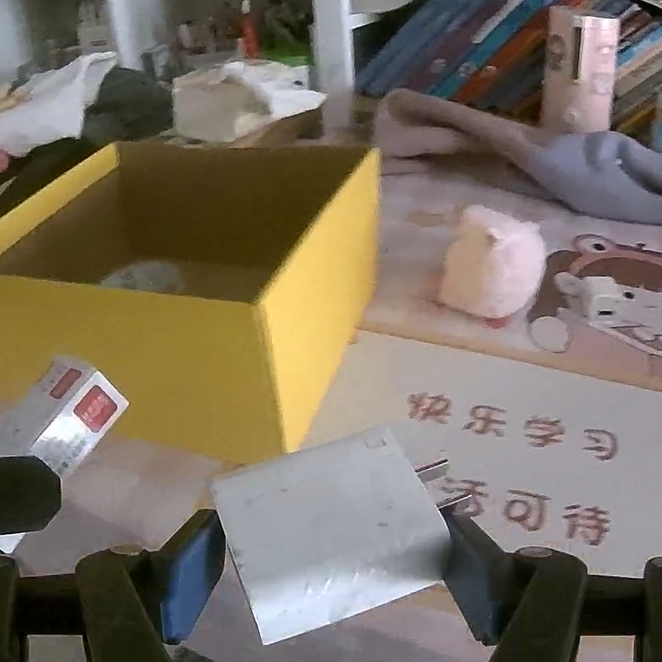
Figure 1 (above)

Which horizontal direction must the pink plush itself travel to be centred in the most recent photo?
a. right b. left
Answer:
b.
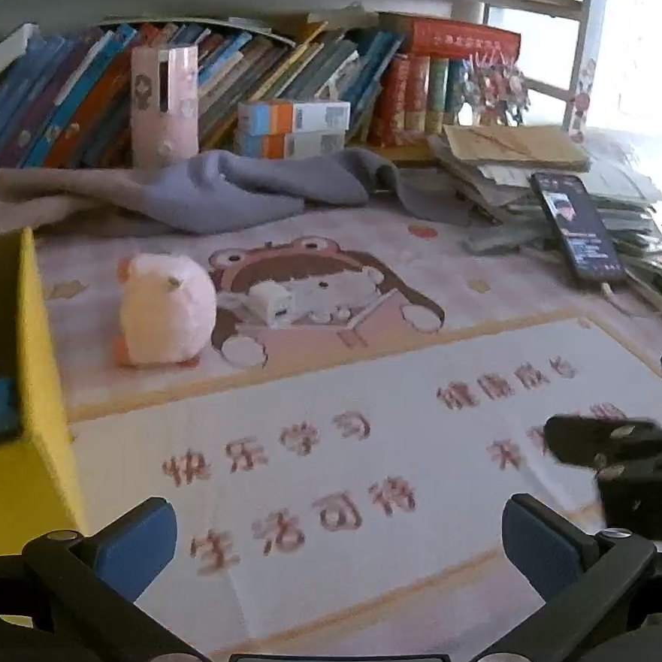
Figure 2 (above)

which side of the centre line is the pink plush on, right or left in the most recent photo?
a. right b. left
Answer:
b.
